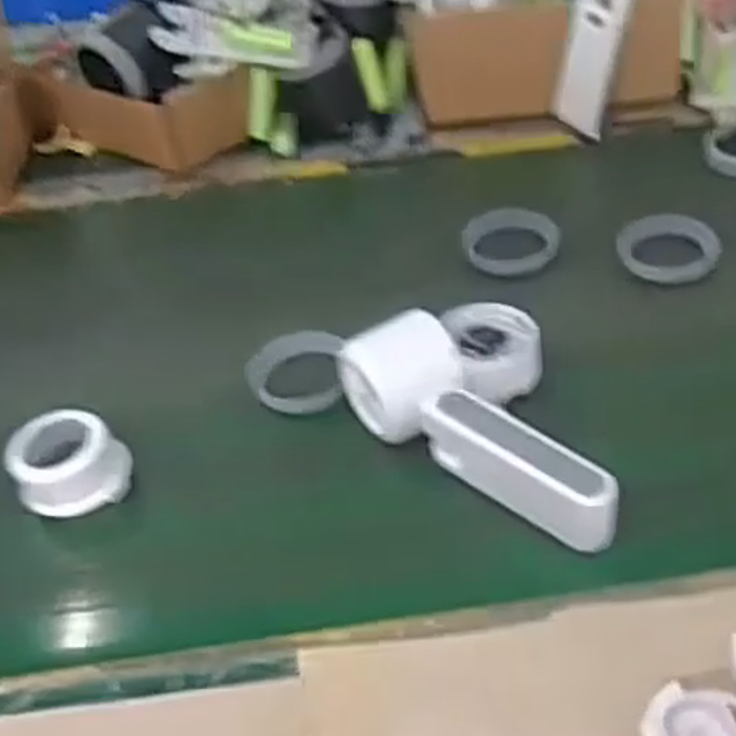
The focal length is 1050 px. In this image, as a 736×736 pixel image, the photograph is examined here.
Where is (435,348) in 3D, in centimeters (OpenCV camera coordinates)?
(3.5, -0.9, 53.6)

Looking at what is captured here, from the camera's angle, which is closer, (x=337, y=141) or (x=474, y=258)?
(x=474, y=258)

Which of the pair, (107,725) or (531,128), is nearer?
(107,725)

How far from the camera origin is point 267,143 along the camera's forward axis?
79.4 cm

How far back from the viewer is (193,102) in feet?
2.54

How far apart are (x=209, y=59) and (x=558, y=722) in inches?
21.44

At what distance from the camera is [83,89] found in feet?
2.69

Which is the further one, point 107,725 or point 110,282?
point 110,282

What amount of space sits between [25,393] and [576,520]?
43.8 centimetres

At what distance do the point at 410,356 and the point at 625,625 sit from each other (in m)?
0.18

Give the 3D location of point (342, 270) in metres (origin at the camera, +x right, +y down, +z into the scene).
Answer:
(-0.017, -0.069, 0.781)

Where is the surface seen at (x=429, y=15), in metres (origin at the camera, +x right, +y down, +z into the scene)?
(0.045, -0.245, 0.767)

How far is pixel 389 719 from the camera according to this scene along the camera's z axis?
41.9 centimetres

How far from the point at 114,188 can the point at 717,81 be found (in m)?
0.44

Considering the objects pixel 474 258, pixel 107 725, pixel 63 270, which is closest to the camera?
pixel 107 725

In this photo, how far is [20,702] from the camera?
45.4cm

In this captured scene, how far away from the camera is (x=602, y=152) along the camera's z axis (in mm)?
753

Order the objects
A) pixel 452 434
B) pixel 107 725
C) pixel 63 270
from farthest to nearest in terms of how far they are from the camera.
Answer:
pixel 63 270 → pixel 452 434 → pixel 107 725

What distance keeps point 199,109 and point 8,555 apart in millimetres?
366

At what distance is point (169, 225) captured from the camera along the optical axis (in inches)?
30.15

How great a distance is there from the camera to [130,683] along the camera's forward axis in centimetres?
45.1

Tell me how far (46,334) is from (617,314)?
39.0 centimetres

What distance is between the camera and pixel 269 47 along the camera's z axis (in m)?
0.78
